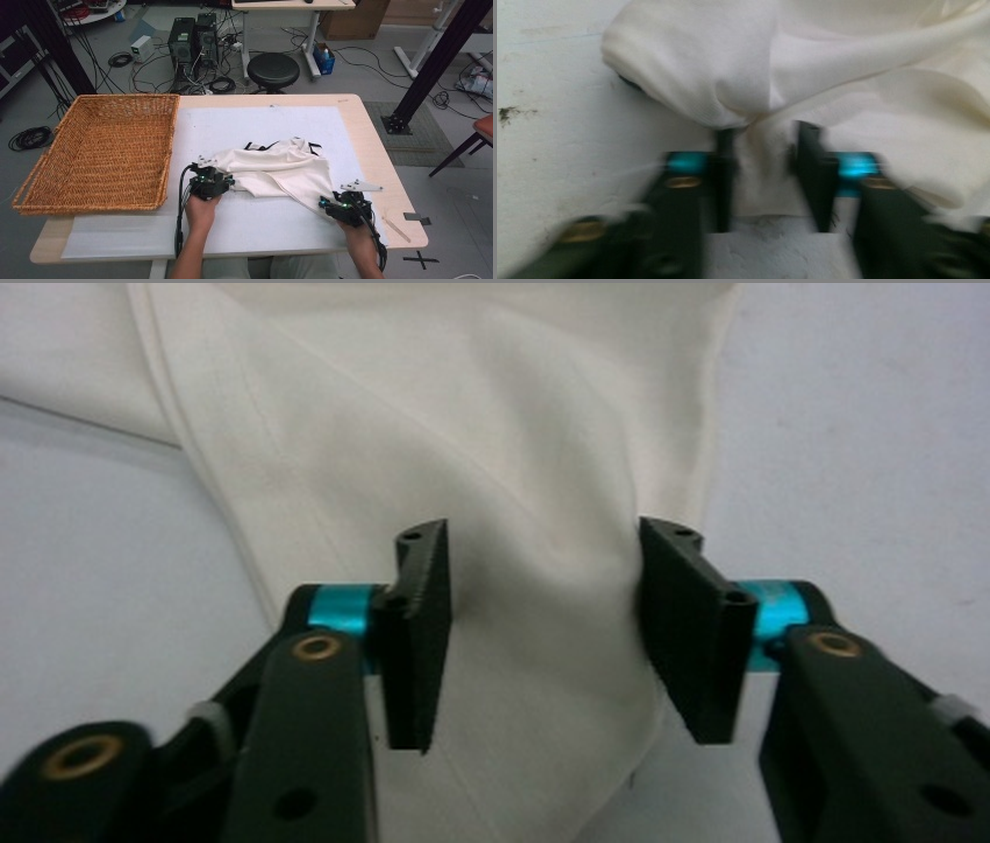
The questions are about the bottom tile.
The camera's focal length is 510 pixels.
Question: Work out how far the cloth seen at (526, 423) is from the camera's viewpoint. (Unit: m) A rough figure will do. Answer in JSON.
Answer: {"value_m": 0.14}

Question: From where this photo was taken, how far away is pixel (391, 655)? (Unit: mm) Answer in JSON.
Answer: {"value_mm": 74}

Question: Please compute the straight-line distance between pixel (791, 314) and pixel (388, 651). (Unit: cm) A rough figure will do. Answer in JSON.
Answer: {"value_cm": 16}

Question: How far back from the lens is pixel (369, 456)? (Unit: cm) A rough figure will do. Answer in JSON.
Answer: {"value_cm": 15}

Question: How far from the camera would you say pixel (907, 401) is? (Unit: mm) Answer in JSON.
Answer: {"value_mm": 133}

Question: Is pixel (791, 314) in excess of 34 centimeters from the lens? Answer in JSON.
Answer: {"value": false}

